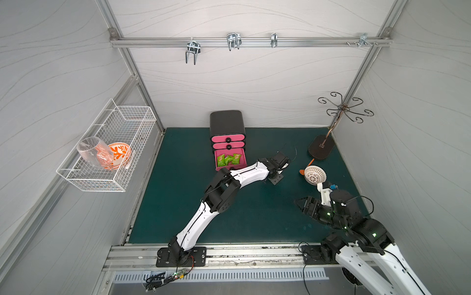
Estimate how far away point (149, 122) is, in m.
0.775
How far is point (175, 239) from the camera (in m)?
0.655
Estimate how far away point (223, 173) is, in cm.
60.5
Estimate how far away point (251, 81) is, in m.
1.018
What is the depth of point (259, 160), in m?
0.751
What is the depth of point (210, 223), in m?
0.652
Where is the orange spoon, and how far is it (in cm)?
(301, 171), 101.1 cm
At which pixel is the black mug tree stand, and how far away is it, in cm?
(321, 146), 112.2 cm
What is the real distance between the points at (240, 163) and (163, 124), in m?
0.625
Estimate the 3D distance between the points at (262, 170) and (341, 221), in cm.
30.3
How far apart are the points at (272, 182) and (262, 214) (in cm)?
16.4
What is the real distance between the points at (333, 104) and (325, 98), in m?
0.049
